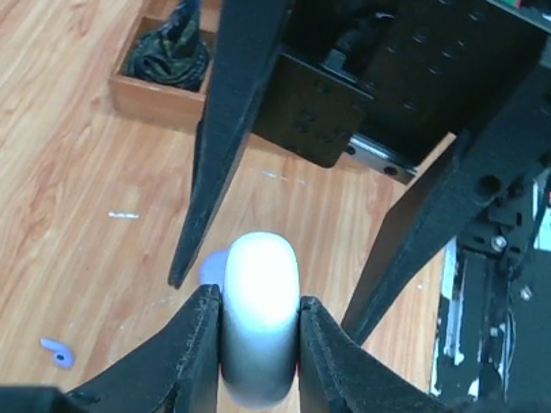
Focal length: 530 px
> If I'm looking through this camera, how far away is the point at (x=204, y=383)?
~9.7 cm
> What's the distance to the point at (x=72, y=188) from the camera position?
~48.5 cm
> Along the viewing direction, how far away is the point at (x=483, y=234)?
~50.8 cm
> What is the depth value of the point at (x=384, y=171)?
~22.8 cm
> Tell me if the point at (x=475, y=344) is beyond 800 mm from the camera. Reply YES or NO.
NO
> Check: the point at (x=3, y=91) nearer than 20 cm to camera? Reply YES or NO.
NO
